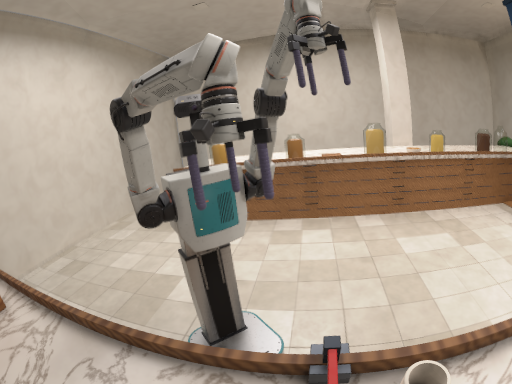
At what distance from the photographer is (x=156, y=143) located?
6.212 meters

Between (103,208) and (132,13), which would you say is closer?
(132,13)

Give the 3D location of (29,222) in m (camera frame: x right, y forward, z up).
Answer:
(-3.415, 2.599, -0.460)

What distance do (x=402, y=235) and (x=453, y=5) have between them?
5056 millimetres

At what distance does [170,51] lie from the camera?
5910 mm

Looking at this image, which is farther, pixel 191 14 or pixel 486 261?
pixel 191 14

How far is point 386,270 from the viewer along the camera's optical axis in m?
2.115

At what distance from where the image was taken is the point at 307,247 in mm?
2840

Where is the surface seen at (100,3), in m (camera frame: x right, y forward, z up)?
(-2.544, 2.631, 3.084)

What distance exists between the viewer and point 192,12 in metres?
3.898

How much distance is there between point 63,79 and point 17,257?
306.9cm

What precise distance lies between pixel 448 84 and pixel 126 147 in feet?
25.825

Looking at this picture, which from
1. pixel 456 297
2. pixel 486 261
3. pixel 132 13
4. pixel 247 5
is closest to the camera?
pixel 456 297

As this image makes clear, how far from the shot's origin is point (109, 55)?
4210 millimetres

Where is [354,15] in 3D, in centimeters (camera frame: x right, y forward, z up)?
(229.5, 441.4, 411.3)

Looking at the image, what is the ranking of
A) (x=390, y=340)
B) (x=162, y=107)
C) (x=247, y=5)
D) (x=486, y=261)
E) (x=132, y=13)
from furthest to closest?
1. (x=162, y=107)
2. (x=247, y=5)
3. (x=132, y=13)
4. (x=486, y=261)
5. (x=390, y=340)

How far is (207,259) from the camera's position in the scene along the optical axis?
1.167m

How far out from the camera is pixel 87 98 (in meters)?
3.781

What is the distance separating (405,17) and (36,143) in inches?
312.40

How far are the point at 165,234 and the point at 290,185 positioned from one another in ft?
6.848

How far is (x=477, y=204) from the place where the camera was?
3026mm

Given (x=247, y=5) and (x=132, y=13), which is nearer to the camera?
(x=132, y=13)

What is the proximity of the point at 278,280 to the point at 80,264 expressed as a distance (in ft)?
9.073
